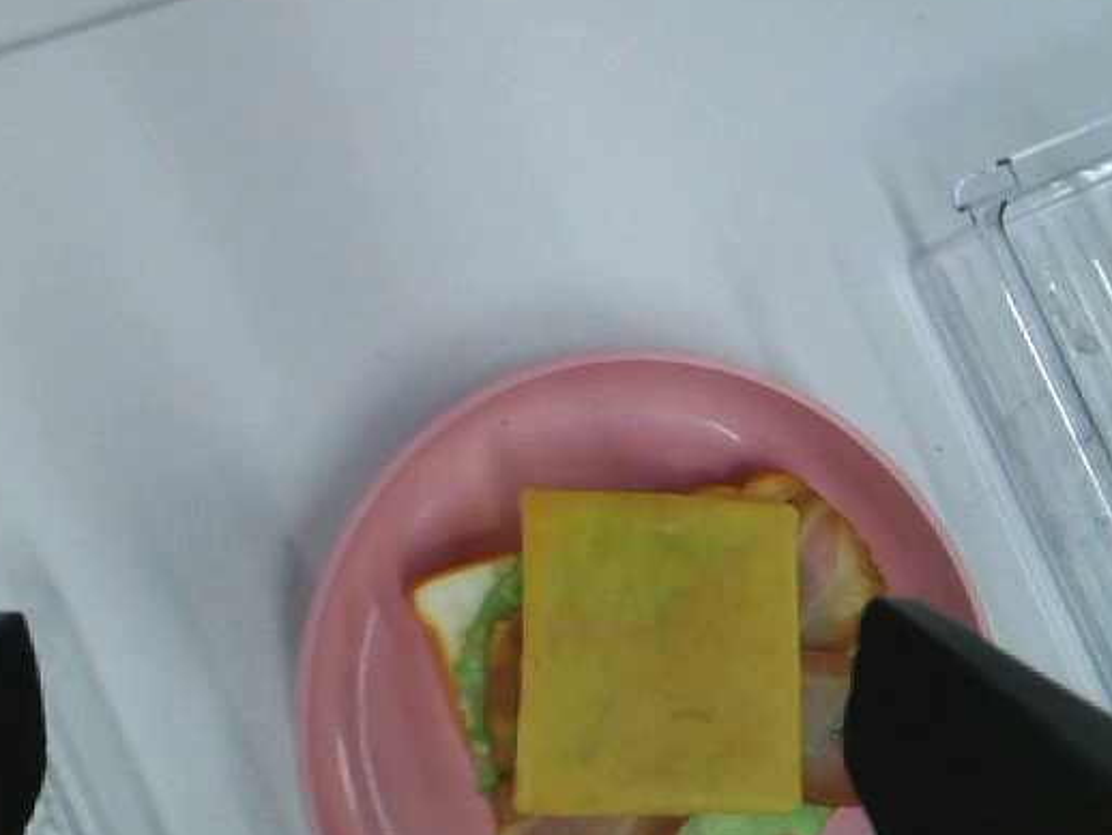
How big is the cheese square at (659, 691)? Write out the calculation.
Physical size: about 8.6 cm
Endpoints: (659, 494), (659, 812)
Size in the image = 812 - 494 = 318 px
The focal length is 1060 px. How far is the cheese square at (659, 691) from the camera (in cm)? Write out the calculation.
Depth = focal length * physical size / size in the image = 1060 * 8.6 / 318 = 28.7 cm
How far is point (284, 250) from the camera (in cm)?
32.9
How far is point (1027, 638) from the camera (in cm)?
35.8
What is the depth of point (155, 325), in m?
0.319
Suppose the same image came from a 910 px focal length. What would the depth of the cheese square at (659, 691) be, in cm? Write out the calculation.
Depth = focal length * physical size / size in the image = 910 * 8.6 / 318 = 24.6 cm
